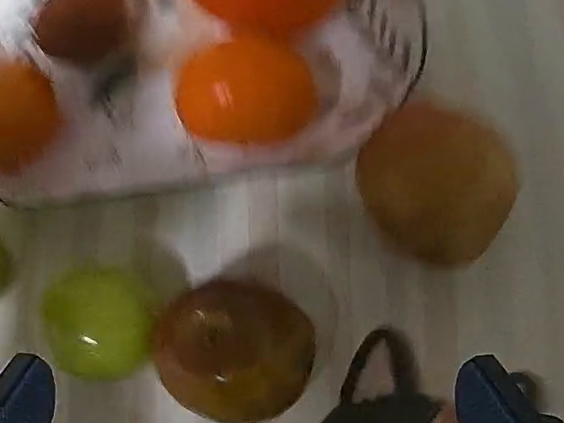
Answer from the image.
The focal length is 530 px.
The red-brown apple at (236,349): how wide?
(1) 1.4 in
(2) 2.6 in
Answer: 2
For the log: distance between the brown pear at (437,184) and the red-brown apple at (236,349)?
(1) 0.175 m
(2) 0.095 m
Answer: 2
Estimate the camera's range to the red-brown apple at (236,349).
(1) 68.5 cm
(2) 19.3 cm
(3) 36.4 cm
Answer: 2
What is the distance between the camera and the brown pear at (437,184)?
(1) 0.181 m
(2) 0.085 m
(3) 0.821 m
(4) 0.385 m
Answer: 1
